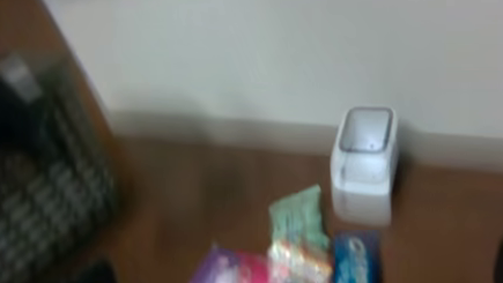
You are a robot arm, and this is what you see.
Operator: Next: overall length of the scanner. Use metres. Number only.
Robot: 0.172
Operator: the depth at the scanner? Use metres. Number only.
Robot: 0.519
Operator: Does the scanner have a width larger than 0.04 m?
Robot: yes
